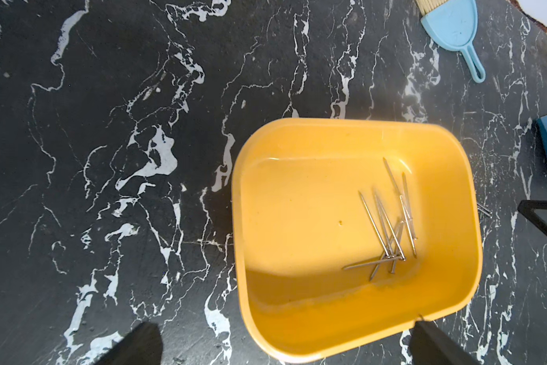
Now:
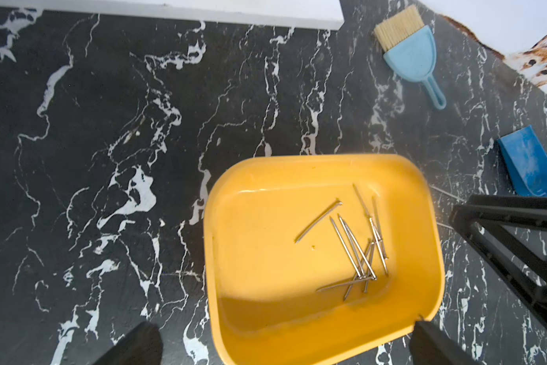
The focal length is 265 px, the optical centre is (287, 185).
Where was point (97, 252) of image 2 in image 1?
[116, 214]
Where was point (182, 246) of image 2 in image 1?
[204, 213]
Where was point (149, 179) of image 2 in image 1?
[170, 141]
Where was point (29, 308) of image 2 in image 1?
[46, 269]
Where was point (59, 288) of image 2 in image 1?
[77, 250]
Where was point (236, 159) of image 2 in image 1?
[263, 122]
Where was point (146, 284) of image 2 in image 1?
[166, 251]
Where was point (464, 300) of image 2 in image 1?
[492, 287]
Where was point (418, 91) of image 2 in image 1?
[455, 61]
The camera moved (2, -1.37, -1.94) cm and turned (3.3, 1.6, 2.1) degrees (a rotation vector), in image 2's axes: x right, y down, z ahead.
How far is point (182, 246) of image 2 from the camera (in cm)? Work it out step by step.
In image 1: (204, 213)
Lens distortion: small
Corrected for the turn = (204, 213) rotated by (-3.3, -1.6, -2.1) degrees = (196, 232)
Disparity in x = 196 − 182 = 14 px
Pixels from centre = 196 − 287 = -91 px
Depth = (focal length × move right − pixels from centre × move ahead) / disparity = (265 × 2 − (-91) × (-1.94)) / 14 = (530 − 176.54) / 14 = 353.46 / 14 = 25.2 cm
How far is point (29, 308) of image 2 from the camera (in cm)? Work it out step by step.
In image 1: (46, 269)
Lens distortion: small, but non-square pixels can throw off triangulation
Depth ≈ 19.5 cm
